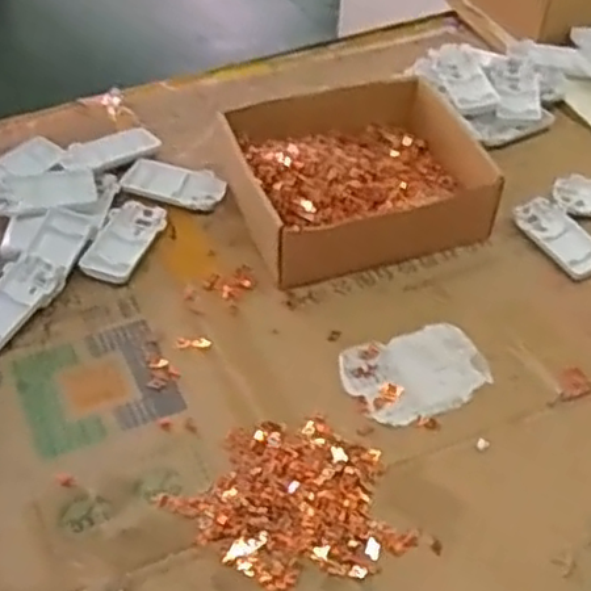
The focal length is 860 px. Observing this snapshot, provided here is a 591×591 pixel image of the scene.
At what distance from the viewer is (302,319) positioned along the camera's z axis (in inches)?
28.12

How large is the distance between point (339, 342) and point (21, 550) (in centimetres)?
29.0

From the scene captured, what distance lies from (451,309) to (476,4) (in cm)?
47.5

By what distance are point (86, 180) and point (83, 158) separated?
28 millimetres

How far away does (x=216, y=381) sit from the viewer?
66.8cm

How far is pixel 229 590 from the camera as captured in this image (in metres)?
0.553

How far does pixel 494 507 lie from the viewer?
1.954 ft

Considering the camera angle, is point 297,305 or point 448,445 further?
point 297,305

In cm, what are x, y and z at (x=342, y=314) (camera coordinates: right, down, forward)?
(3.9, 1.7, 72.1)

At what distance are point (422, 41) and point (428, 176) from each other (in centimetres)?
28.5

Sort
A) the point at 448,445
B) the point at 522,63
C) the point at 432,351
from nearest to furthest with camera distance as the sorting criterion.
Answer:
the point at 448,445 < the point at 432,351 < the point at 522,63

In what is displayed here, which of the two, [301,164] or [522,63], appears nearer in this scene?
[301,164]

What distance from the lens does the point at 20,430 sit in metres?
0.636

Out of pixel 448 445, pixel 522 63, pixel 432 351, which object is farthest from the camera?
pixel 522 63

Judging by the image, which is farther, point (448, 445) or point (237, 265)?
point (237, 265)

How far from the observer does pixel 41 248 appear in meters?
0.736

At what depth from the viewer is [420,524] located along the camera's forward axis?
1.916ft

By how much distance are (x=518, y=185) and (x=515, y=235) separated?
0.190 ft

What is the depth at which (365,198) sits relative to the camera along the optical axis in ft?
2.505

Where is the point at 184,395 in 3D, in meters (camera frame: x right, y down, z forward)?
(-0.085, 0.077, 0.655)

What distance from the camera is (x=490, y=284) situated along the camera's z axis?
745mm

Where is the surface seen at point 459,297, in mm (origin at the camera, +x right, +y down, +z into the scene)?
(140, 2, 736)

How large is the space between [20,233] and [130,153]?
0.141 meters
